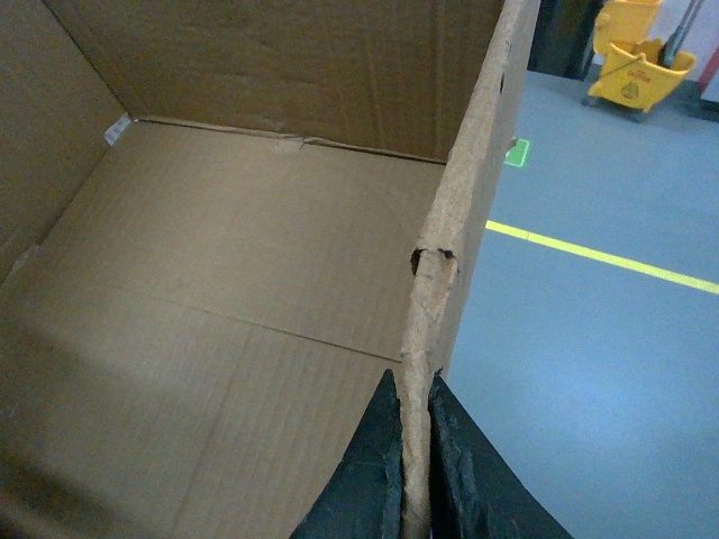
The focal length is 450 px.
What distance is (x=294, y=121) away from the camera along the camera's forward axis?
0.323 m

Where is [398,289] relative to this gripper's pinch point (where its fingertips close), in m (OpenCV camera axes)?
(0.011, -0.015, 0.183)

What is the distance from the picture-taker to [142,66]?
31.5 cm

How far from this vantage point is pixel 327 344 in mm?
272

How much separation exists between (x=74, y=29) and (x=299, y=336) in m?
0.256

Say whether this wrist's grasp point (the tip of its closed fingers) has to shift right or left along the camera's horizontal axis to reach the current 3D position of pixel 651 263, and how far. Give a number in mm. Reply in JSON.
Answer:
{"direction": "right", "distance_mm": 1024}

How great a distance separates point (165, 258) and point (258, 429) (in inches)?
5.50

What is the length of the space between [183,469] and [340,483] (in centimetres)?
21.9

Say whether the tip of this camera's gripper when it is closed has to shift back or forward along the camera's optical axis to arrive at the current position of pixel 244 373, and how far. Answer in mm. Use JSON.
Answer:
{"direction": "forward", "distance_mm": 166}

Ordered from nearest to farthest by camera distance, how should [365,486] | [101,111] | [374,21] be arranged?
[365,486]
[374,21]
[101,111]

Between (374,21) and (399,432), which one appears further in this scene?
(374,21)

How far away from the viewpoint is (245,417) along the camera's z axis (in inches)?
10.07

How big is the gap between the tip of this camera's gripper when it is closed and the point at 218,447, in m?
0.189

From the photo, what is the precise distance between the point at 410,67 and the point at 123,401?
0.258m

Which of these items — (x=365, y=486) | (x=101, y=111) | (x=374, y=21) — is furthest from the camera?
(x=101, y=111)

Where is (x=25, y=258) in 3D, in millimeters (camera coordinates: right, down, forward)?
(-243, -12, 320)

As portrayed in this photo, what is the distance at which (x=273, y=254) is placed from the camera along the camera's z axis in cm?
30.4

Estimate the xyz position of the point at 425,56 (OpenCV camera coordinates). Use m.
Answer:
(0.032, -0.120, 0.245)

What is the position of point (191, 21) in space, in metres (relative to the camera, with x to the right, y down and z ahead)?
(-0.104, -0.152, 0.267)

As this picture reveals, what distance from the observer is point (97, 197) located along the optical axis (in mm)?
343

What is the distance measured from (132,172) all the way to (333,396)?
24.1 cm

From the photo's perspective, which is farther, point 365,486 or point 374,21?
point 374,21

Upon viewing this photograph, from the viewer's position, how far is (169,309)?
0.293m

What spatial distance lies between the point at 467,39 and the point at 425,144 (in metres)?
0.084

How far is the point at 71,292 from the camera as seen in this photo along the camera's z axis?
307 millimetres

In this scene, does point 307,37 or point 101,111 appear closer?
point 307,37

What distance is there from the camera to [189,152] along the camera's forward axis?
13.90 inches
